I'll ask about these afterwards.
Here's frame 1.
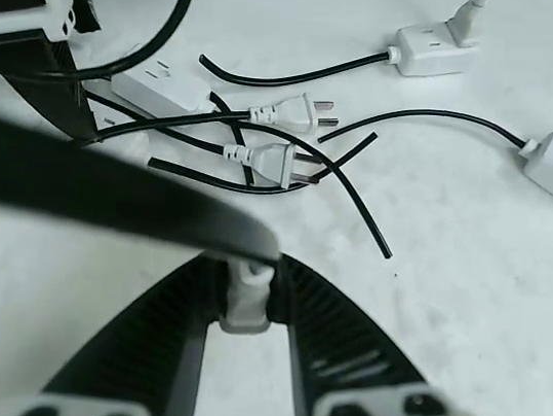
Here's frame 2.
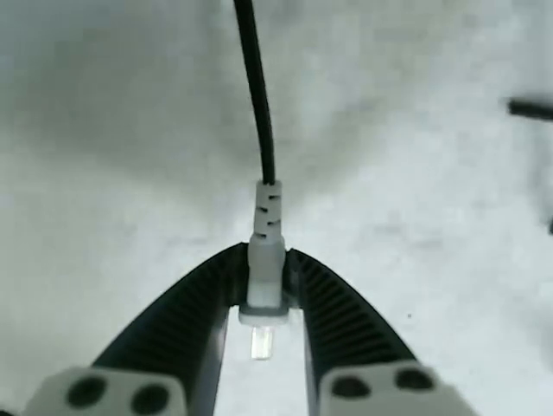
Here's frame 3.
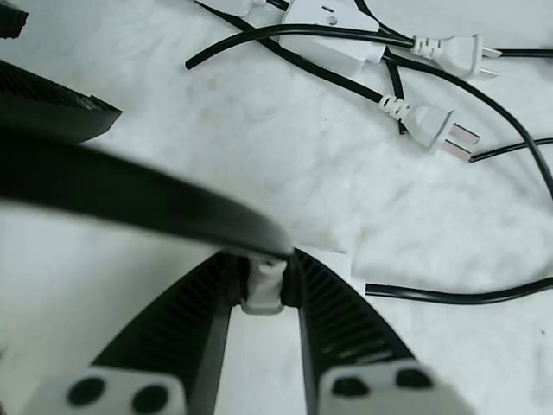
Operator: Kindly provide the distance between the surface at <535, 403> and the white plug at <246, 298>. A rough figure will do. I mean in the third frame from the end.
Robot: 7 inches.
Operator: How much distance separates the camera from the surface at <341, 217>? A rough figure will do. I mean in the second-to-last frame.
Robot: 6 inches.
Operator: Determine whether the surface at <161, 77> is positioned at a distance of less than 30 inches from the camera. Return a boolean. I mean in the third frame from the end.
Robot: True
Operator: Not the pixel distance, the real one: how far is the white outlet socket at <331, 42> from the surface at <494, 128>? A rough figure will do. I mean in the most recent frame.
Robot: 4 inches.
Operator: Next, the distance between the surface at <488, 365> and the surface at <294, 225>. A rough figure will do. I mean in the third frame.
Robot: 4 inches.
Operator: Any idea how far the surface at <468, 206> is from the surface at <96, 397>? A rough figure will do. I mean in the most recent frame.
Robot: 7 inches.
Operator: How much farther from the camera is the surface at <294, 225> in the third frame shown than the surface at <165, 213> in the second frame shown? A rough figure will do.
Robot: 2 inches.
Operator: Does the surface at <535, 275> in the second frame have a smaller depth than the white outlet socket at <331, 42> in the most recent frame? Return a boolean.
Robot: True
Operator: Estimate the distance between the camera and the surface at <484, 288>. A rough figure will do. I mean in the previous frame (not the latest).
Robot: 6 inches.
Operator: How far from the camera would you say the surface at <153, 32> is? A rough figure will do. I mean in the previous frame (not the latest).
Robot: 5 inches.
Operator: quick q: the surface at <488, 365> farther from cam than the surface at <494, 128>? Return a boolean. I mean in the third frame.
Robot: False
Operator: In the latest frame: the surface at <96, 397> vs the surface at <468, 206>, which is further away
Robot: The surface at <468, 206>.
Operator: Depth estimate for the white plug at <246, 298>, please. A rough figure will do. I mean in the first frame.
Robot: 5 inches.
